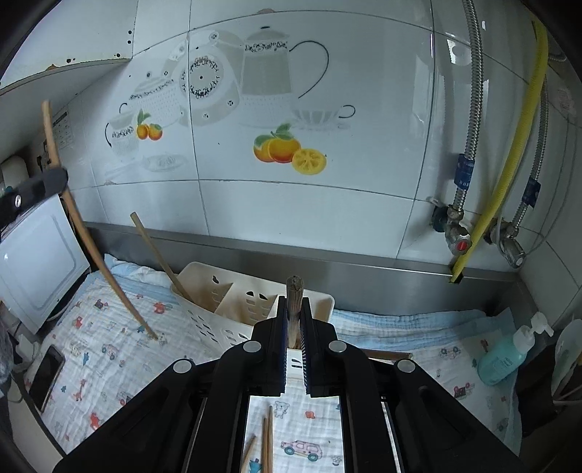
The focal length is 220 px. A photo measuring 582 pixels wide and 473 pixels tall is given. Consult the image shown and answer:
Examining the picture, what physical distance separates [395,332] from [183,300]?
34.9cm

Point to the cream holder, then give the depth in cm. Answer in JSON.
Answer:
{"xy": [233, 291], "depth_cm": 28.2}

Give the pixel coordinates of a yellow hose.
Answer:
(509, 163)

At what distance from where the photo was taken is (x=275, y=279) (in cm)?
38.7

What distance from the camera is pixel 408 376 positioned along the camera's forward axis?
5.9 cm

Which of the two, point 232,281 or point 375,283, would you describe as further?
point 375,283

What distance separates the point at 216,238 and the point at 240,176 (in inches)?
5.08

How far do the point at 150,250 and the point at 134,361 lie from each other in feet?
0.78

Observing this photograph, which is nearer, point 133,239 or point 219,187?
point 219,187

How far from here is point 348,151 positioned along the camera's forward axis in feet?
0.87

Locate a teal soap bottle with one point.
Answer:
[504, 358]

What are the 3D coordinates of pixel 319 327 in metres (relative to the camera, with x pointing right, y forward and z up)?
(0.013, 0.096, -0.036)

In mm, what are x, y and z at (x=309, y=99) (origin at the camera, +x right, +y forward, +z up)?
(24, 233, 183)

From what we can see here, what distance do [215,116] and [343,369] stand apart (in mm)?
323

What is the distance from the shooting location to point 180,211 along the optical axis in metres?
0.38

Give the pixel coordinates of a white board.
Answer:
(36, 254)

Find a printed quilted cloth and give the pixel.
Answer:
(106, 349)

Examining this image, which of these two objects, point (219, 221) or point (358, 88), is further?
point (219, 221)

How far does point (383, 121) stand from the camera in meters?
0.23

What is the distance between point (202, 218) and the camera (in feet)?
1.23

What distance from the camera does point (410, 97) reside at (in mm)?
201

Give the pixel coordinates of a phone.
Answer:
(47,375)

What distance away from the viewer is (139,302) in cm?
39.1
